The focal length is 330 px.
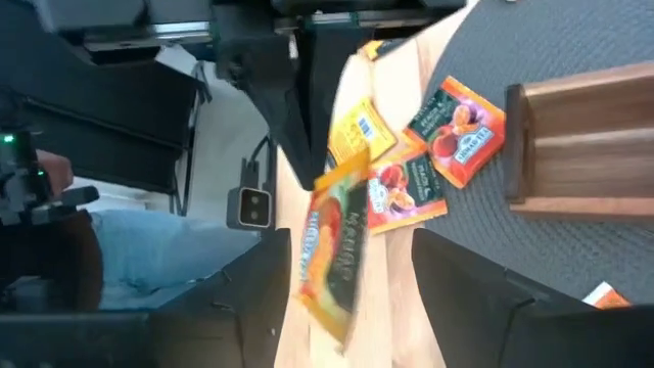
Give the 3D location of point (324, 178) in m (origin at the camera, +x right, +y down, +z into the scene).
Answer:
(0.000, -0.004, 0.158)

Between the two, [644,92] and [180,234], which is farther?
[180,234]

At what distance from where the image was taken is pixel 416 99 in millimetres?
308

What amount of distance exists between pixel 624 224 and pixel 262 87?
224mm

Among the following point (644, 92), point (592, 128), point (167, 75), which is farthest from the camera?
point (167, 75)

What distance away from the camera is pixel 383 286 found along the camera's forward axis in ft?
0.959

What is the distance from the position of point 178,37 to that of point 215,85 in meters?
2.226

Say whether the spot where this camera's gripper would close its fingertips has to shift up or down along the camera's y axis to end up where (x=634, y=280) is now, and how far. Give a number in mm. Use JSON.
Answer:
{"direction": "down", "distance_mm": 36}

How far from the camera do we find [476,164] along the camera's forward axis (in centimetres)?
25.4

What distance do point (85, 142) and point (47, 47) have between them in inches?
18.09

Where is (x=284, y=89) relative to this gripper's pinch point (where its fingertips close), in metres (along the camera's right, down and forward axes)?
(-0.029, -0.064, 0.045)

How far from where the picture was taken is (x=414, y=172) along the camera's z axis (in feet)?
0.952

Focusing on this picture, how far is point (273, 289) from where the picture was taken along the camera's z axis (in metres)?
0.079

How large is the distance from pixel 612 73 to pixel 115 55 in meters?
0.251

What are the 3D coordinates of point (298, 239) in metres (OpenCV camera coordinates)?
(-0.028, 0.059, 0.369)

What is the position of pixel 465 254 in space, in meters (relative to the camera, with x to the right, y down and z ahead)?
(0.036, 0.017, 0.085)

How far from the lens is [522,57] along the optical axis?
0.253 m

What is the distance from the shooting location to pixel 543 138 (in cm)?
22.5

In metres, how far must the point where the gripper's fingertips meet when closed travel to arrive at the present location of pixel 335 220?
0.024

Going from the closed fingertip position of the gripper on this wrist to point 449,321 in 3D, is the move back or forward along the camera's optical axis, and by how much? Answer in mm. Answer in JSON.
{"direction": "back", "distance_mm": 26}

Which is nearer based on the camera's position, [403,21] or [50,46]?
[403,21]

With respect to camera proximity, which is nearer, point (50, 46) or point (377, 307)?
point (377, 307)

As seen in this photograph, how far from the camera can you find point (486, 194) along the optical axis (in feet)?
0.821

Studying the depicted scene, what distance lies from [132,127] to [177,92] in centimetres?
40.0

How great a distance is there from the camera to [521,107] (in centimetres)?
19.5

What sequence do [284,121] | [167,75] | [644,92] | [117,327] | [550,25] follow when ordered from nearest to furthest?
[117,327], [284,121], [644,92], [550,25], [167,75]

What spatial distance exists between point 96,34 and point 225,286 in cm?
11.8
